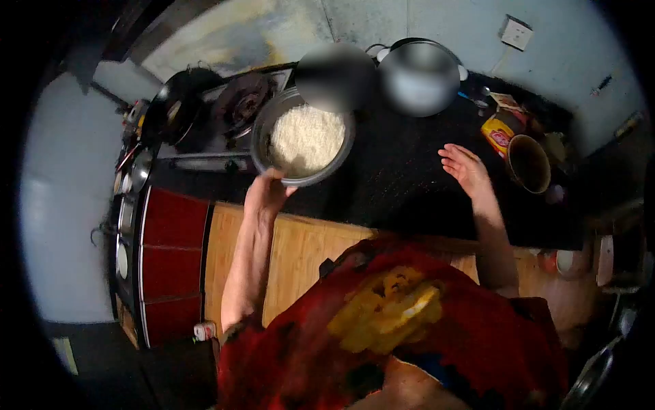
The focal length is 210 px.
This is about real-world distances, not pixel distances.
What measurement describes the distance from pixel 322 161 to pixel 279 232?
3.546 ft

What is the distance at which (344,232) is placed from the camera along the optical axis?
1.313 meters

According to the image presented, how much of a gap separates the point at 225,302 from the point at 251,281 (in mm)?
65

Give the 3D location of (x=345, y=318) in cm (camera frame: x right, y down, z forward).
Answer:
(0.4, 11.9, 19.5)

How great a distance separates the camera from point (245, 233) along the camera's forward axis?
1.009 feet

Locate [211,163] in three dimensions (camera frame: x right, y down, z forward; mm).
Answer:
(-431, -133, 596)

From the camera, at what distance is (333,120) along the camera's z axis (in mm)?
409

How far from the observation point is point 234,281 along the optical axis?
291 mm

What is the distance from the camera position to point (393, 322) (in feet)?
0.608

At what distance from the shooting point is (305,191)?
1.872 feet

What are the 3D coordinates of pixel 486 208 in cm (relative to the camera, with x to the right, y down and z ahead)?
(27.8, 1.0, 33.4)

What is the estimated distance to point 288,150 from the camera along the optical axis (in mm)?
410

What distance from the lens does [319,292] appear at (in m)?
0.244

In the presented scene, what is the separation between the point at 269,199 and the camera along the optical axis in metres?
0.333

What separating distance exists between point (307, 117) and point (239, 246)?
0.285 m
